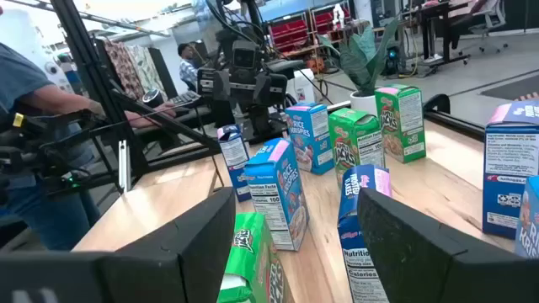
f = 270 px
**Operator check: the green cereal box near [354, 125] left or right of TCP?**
Right.

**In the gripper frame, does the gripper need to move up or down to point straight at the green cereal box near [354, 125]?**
Down.

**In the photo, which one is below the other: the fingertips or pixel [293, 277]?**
Pixel [293, 277].

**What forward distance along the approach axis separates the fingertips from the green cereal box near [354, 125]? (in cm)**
24.2 cm.

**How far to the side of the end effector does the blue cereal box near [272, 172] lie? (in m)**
0.012 m left.

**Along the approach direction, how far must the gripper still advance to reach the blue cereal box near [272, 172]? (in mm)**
179 mm.

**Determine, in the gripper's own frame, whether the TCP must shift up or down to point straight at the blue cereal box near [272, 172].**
Down.

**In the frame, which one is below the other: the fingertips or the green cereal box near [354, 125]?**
The fingertips.

